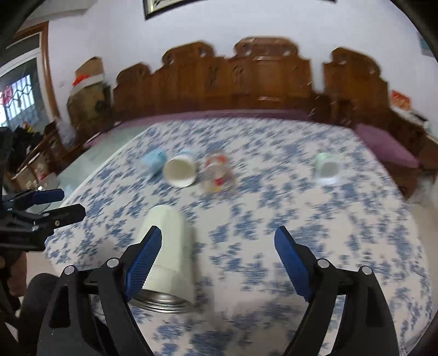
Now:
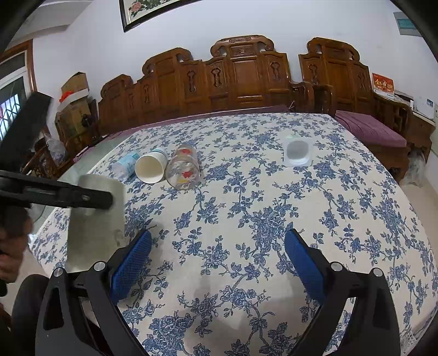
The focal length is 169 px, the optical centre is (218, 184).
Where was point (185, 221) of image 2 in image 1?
[221, 235]
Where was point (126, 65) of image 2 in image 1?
[145, 53]
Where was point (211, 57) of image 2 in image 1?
[234, 54]
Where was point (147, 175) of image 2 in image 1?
[175, 178]
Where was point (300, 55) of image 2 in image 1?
[323, 63]
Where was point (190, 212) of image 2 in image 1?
[226, 225]
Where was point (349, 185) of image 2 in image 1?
[371, 209]
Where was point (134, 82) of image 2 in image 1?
[153, 71]
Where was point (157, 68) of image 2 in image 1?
[177, 59]
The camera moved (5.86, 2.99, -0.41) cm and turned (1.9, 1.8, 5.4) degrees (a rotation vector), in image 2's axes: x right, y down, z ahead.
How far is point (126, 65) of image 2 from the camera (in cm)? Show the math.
Match in image 1: (145, 53)
Lens distortion: too large to triangulate
Estimated depth ≈ 126.4 cm
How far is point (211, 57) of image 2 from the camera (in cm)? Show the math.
Match in image 1: (234, 54)
Lens distortion: too large to triangulate
Estimated depth ≈ 114.0 cm
